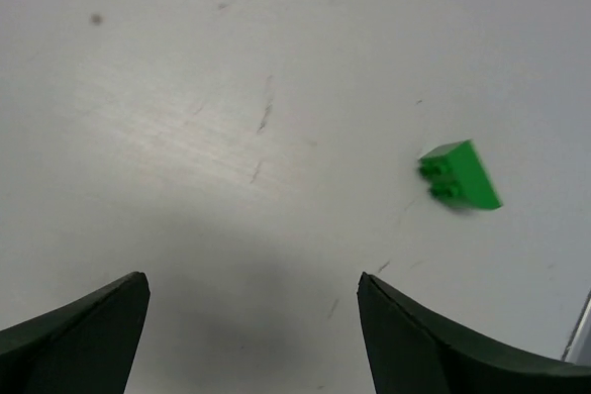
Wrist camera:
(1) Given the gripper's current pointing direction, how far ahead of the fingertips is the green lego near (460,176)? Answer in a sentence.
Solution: Counting only the direction the gripper points, the green lego near (460,176) is ahead of the jaw tips by 10.1cm.
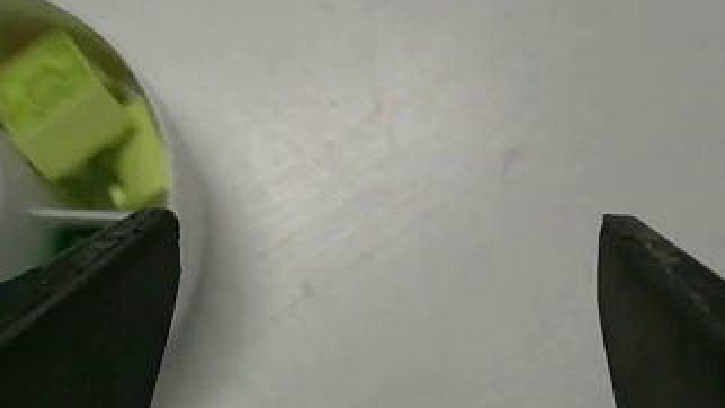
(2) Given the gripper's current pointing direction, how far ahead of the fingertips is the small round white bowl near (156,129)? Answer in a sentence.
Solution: Counting only the direction the gripper points, the small round white bowl near (156,129) is ahead of the jaw tips by 10.0cm.
